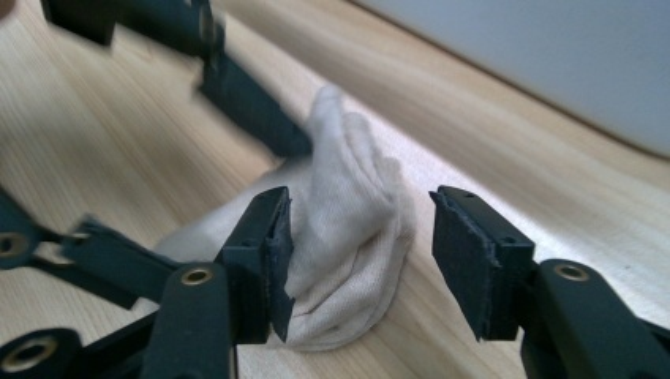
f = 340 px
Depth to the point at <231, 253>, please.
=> It's 2.4 inches away.
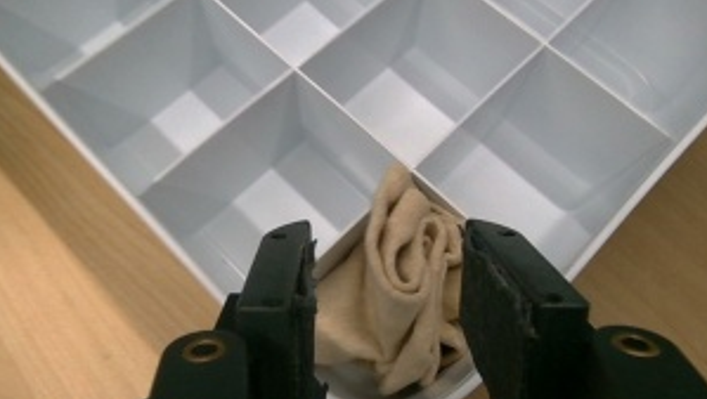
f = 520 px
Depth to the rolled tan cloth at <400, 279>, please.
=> It's 6.2 inches away.
